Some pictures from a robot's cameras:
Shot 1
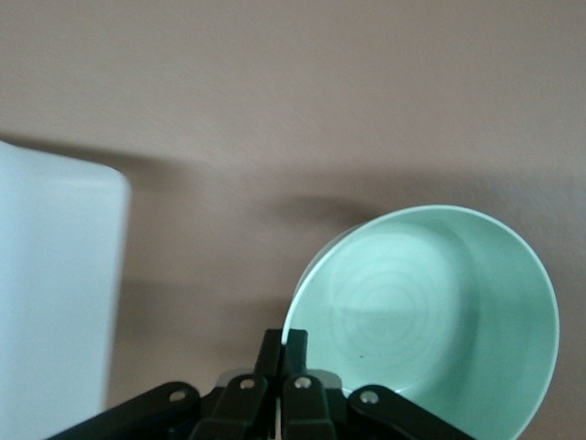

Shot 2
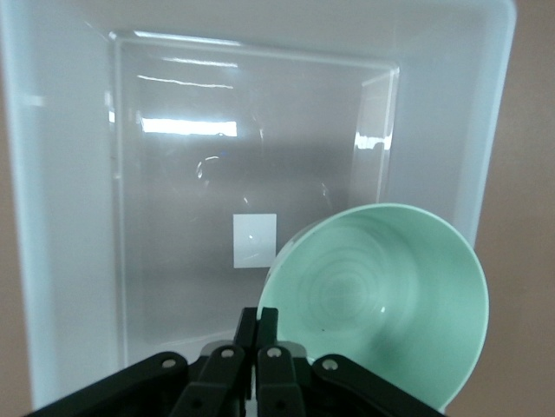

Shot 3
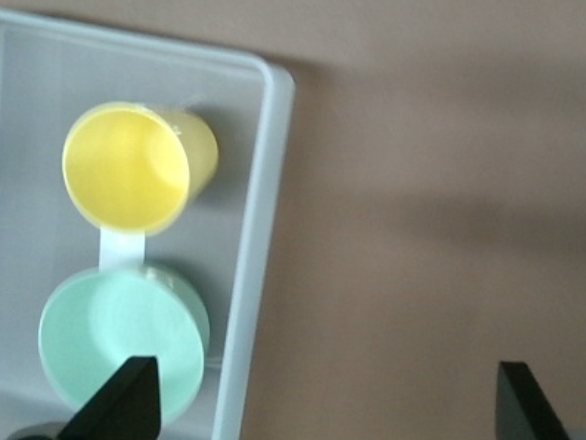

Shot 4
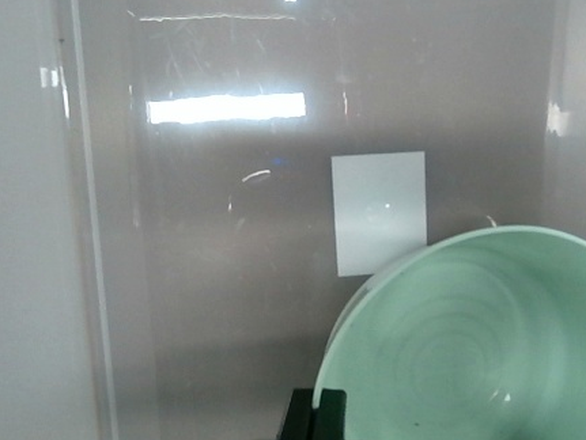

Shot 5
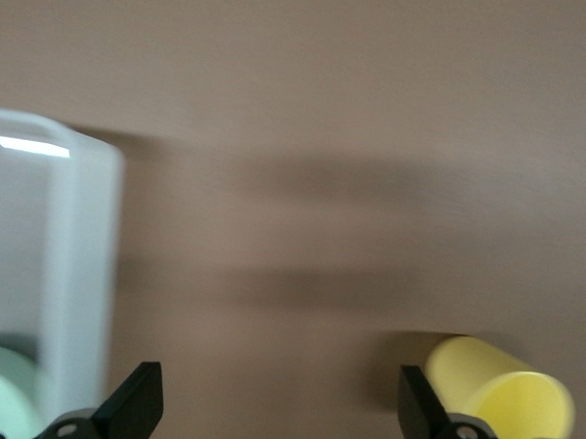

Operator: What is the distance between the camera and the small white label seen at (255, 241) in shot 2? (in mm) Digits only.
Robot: 277
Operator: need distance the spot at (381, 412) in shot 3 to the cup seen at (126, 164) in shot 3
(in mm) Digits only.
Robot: 263
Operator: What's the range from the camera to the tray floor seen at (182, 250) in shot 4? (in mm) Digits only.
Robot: 199
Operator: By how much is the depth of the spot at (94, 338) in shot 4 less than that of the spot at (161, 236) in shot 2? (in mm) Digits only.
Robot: 66
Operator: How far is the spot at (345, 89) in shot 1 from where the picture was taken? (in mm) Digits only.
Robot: 203
